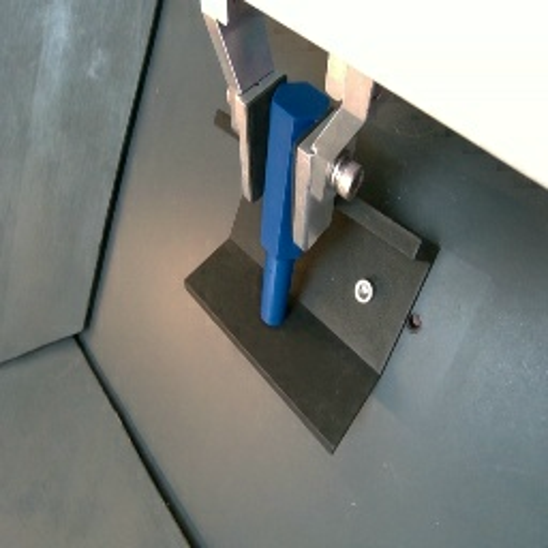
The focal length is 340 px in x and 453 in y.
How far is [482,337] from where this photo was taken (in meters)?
0.155

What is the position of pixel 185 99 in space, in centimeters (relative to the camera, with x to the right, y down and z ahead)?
(-6.7, -10.6, 26.9)

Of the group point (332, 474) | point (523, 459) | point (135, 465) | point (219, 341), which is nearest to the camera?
point (523, 459)

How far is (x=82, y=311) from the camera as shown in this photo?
0.345 metres

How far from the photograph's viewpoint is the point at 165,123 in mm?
283

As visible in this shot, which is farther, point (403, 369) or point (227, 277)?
point (227, 277)

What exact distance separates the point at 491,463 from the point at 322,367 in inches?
3.30

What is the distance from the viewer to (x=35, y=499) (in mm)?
287

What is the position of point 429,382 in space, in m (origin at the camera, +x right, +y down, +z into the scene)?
(0.082, 0.041, 0.168)

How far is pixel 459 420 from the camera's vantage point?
0.161 meters

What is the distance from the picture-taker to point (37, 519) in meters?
0.279

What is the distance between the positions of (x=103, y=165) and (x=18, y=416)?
8.04 inches

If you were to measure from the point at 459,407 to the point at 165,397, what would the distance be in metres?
0.221

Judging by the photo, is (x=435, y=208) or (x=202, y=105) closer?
(x=435, y=208)

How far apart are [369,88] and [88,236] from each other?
0.307 meters

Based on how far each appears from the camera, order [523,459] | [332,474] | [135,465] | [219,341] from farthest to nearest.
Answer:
[135,465] → [219,341] → [332,474] → [523,459]

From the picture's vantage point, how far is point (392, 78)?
70mm

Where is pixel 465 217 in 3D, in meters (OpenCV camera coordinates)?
(0.095, -0.020, 0.159)

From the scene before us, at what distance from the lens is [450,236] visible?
0.163 meters

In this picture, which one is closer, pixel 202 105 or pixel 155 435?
pixel 202 105

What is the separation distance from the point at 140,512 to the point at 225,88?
0.263 meters

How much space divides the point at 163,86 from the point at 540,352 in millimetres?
290

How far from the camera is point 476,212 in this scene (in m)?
0.156
